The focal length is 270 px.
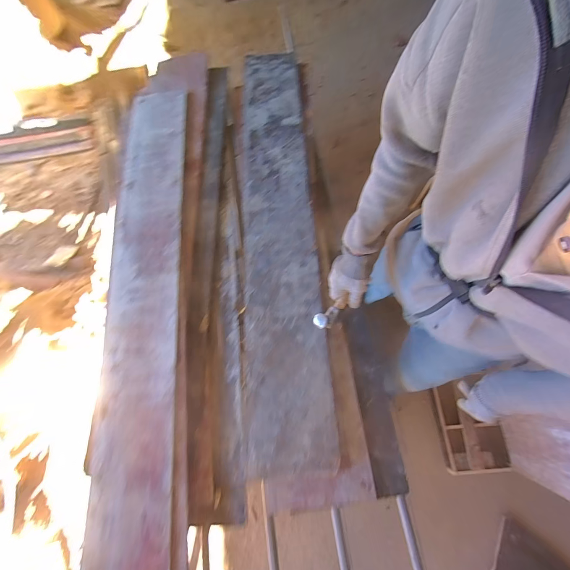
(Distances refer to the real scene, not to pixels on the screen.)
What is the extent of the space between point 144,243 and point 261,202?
1.569 feet

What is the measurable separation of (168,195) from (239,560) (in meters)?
1.61

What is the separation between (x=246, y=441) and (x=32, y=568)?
1.35 m

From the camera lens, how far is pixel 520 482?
53.30 inches

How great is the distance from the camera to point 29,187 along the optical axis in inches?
72.15

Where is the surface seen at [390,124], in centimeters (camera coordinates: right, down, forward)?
(14.8, -22.5, 37.4)

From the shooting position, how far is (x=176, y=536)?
71.0cm

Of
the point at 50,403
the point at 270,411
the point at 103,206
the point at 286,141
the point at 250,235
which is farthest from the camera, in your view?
the point at 103,206

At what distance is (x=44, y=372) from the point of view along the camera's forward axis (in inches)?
53.45

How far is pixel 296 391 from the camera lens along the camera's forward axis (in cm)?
82.0

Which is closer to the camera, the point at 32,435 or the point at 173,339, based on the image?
the point at 173,339

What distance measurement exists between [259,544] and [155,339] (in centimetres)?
110.0

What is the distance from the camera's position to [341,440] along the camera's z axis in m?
0.79

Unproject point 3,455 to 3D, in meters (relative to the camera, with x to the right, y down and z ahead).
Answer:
(-1.296, 0.783, 1.231)

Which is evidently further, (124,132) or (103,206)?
(103,206)

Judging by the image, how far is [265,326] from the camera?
2.934ft

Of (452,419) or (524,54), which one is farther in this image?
(452,419)

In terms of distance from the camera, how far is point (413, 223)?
0.53m

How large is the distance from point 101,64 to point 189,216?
1958 mm

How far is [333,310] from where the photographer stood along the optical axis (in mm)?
612

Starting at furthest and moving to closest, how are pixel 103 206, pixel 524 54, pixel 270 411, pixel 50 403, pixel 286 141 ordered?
pixel 103 206, pixel 50 403, pixel 286 141, pixel 270 411, pixel 524 54

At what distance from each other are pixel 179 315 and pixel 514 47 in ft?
3.01

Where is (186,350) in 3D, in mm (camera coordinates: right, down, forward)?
(-320, 215, 875)
